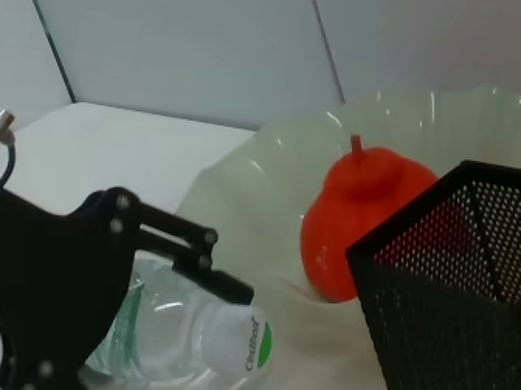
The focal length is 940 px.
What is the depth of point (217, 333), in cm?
44.4
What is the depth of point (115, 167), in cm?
79.1
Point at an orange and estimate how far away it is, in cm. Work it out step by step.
Position in the image: (365, 209)
Opposite edges: (308, 281), (396, 153)
Apparent size = sqrt((396 - 308)^2 + (281 - 153)^2) = 155 px
True size ≈ 8.3 cm
Distance from the camera = focal length * true size / apparent size = 940 * 8.3 / 155 = 50.3 cm
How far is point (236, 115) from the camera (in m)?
0.786
